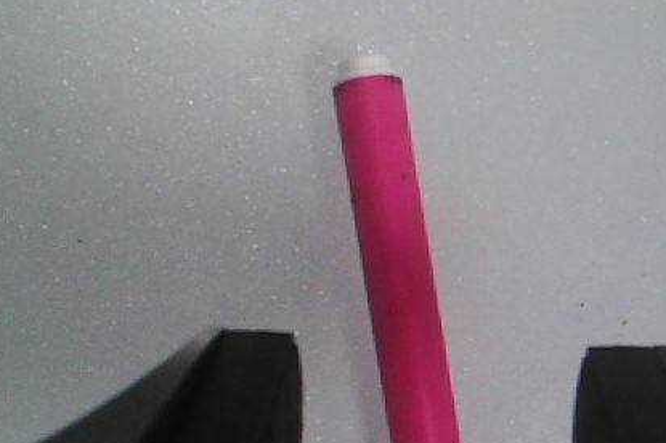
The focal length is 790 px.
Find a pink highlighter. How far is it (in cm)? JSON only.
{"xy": [366, 92], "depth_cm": 17.0}
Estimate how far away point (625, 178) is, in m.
0.19
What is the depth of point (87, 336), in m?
0.17
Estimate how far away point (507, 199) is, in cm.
18.9
